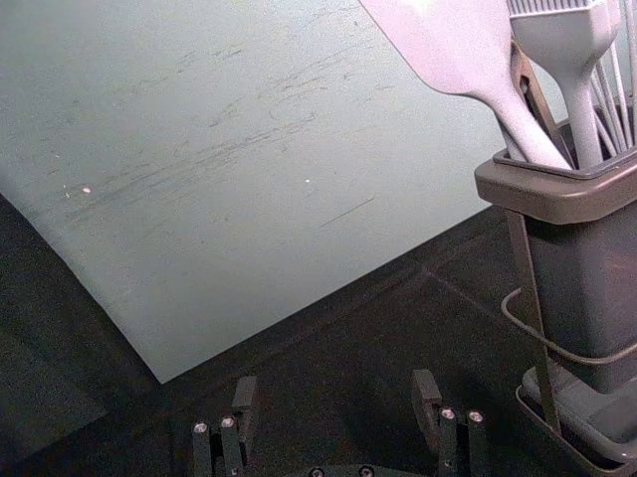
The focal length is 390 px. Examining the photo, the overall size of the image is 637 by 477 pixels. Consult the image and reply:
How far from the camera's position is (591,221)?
144 mm

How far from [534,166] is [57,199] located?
2.083 feet

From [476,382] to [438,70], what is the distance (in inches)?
9.13

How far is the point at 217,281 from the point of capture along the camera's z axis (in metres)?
0.703

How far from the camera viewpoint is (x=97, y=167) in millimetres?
583

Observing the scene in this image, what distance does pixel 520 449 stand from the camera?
0.239 m

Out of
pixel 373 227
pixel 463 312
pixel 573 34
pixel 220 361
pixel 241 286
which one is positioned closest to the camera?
pixel 573 34

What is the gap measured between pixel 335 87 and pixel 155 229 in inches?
15.08

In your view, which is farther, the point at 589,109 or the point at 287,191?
the point at 287,191

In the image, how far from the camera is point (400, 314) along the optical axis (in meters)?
0.375

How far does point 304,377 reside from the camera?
349mm

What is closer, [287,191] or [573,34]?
[573,34]

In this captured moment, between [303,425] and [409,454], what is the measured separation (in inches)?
3.35

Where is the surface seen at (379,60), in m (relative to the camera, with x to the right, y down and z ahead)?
(0.104, -0.300, 0.679)

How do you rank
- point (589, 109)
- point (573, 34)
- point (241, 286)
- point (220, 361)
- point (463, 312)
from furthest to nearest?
point (241, 286) → point (220, 361) → point (463, 312) → point (589, 109) → point (573, 34)

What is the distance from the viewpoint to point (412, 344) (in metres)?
0.337

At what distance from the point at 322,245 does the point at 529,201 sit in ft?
1.966

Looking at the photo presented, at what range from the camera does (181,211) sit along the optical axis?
25.36 inches

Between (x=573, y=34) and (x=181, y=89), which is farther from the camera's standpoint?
(x=181, y=89)

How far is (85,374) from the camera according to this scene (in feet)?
1.937

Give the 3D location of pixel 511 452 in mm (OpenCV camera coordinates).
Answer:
(117, 135, 238)

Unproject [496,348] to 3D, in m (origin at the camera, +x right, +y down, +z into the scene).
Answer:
(0.138, 0.091, 0.305)

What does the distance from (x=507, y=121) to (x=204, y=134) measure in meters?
0.535
